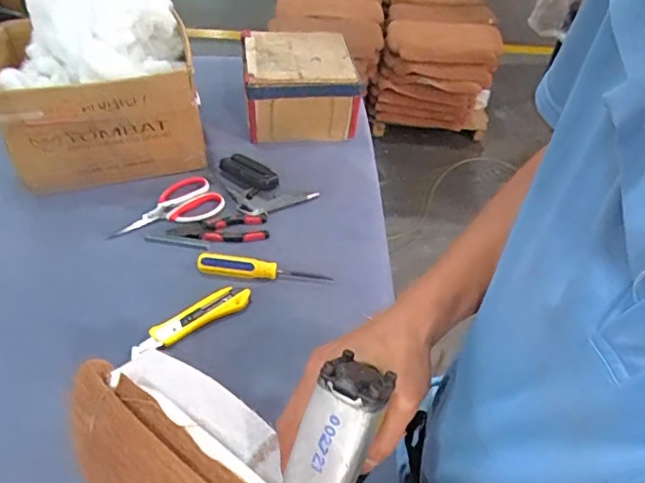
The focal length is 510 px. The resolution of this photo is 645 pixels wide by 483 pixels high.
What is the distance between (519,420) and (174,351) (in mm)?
476

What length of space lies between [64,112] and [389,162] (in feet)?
4.672

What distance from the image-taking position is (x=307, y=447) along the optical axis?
0.312 metres

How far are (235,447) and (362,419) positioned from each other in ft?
0.460

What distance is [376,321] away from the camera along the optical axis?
378mm

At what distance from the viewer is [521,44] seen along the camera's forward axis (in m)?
2.427

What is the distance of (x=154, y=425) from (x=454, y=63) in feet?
5.991

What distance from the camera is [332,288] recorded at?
75.9 centimetres

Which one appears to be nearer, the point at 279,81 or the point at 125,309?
the point at 125,309

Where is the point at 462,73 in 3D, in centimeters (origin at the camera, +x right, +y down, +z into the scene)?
(52.7, -63.3, 193.2)

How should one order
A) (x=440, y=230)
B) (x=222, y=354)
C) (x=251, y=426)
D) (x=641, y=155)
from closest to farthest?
(x=641, y=155)
(x=251, y=426)
(x=222, y=354)
(x=440, y=230)

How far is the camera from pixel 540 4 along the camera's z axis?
2.002 m

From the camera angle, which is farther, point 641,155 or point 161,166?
point 161,166

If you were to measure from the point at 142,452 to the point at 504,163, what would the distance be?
6.656 ft

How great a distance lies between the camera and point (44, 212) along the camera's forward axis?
0.838 m

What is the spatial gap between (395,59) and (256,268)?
1.429m

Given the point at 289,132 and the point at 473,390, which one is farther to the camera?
the point at 289,132

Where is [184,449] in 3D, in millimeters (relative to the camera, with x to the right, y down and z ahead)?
(-102, 155, 380)

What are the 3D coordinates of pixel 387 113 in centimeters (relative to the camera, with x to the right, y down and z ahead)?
(26.5, -52.1, 207.7)

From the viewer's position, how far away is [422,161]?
2066 mm

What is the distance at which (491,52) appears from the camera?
195.6 cm

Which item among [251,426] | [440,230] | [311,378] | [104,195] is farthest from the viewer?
[440,230]

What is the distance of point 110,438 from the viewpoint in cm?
40.3
